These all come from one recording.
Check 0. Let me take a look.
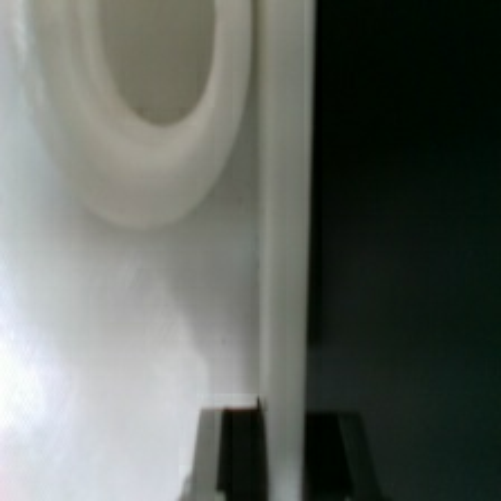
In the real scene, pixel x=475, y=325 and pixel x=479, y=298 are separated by 0.6 cm, point to point.
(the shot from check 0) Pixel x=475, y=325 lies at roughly 12.9 cm from the camera.
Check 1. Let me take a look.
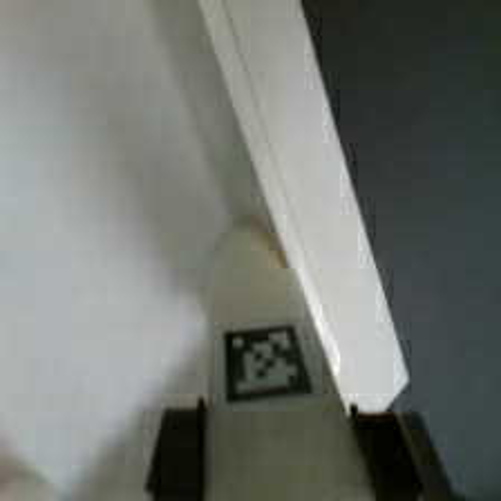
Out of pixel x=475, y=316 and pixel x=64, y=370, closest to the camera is pixel x=64, y=370.
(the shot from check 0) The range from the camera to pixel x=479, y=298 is 12.7 cm.
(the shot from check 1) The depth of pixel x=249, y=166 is 14.5 cm.
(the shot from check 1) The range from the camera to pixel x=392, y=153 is 15.6 cm.
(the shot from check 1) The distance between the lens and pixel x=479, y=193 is 16.4 cm.
